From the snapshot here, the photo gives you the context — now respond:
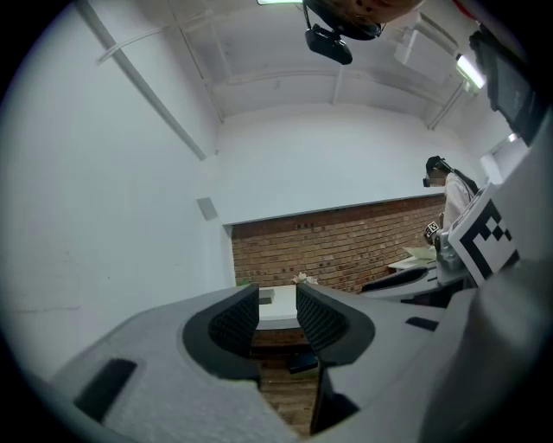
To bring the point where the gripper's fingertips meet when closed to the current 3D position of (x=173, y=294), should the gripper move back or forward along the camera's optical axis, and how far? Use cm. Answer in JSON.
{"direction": "forward", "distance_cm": 53.3}

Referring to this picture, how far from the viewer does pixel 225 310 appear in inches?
2.67

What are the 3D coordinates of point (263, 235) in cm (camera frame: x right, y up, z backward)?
(-13.1, -15.6, -132.8)

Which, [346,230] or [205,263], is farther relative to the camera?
[346,230]

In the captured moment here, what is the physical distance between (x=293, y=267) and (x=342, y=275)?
497 mm

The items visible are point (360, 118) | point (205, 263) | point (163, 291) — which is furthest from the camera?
point (360, 118)

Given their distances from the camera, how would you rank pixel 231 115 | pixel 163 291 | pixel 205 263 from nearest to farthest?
pixel 163 291 → pixel 205 263 → pixel 231 115

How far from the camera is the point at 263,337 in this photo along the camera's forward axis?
99.6cm

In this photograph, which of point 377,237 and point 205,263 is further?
point 377,237

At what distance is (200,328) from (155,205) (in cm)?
95.2

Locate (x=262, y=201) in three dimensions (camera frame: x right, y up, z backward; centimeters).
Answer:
(-13.2, 18.9, -124.4)

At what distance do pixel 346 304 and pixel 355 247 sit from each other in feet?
4.500

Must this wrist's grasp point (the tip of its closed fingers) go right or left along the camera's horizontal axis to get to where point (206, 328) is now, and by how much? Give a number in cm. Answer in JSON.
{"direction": "left", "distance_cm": 4.2}

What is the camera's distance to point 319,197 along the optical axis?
1.195 m

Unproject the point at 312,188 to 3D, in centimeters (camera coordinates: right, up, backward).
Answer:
(35.5, 31.7, -122.1)

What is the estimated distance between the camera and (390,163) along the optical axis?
1192mm

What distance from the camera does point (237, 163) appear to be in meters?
1.375

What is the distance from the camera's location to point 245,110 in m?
1.600

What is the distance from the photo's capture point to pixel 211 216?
46.99 inches

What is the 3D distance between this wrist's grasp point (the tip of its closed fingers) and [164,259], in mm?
917

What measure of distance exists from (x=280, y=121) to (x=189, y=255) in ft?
6.038

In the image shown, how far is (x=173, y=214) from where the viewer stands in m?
0.799

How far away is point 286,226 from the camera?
1.322 metres

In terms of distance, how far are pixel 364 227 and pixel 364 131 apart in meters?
1.274

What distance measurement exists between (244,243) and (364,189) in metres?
1.361

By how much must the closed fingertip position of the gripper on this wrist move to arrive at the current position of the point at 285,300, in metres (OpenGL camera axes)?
(0.058, -0.493, -0.695)

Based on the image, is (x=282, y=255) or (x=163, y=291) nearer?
(x=163, y=291)
